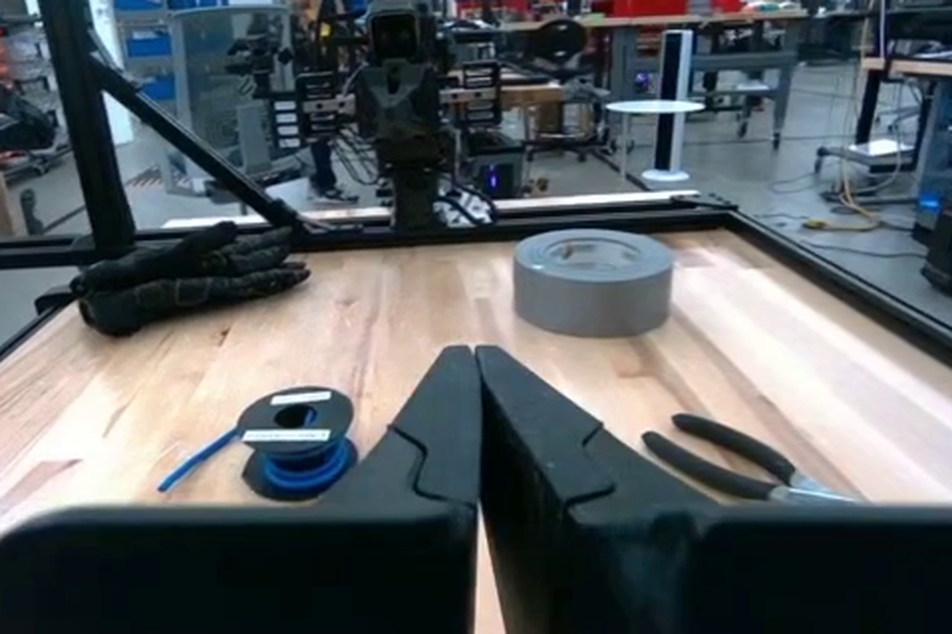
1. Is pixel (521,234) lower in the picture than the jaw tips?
No.
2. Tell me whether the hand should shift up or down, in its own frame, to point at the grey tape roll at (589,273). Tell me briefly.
You'd move down.
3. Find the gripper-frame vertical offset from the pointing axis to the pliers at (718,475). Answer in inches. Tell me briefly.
Move the gripper 6.6in down.
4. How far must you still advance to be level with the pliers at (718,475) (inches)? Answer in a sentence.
The approach-axis offset between the TCP and the pliers at (718,475) is 7.5in.
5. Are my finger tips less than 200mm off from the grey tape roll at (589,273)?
No.
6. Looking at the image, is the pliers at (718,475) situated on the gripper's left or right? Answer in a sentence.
With respect to the fingers, the pliers at (718,475) is located on the right.
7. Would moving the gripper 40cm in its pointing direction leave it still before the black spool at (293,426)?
No.
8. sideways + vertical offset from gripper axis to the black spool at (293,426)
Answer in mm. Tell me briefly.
Move the gripper 82mm to the left and 164mm down.
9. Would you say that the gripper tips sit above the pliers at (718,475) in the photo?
Yes.
